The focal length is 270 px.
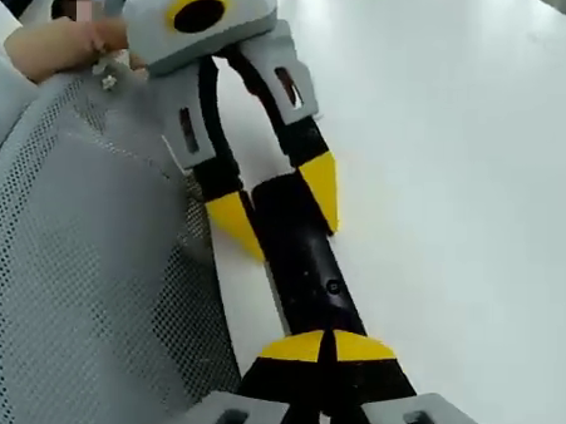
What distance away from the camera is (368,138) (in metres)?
0.197

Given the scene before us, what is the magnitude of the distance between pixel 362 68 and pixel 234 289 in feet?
0.821

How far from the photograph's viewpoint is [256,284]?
6.42 inches

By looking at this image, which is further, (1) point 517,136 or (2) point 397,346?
(1) point 517,136

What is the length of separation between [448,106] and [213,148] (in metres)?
0.204

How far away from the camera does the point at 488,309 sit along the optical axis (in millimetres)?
114

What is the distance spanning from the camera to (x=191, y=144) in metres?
0.146

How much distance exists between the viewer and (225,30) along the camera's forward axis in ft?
0.354

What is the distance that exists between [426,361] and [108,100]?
29.5cm

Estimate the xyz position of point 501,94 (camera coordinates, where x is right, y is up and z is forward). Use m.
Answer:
(0.222, 0.123, 0.185)

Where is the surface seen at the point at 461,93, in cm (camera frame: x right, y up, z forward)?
(17.1, 11.8, 19.8)

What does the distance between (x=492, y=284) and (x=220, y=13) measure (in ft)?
0.688

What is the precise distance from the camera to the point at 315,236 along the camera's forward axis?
15.7 centimetres

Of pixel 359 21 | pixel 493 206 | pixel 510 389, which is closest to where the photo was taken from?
pixel 510 389

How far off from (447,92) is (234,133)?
213 millimetres

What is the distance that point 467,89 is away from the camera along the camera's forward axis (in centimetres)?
19.9

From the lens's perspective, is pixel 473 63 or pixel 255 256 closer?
pixel 255 256

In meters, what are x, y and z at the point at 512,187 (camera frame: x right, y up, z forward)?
(0.168, 0.017, 0.142)

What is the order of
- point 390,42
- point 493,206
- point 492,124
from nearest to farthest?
point 493,206
point 492,124
point 390,42

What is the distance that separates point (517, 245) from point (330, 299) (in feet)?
0.428

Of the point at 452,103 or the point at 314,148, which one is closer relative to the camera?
the point at 314,148

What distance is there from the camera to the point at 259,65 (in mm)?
136

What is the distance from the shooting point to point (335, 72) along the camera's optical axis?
255 mm
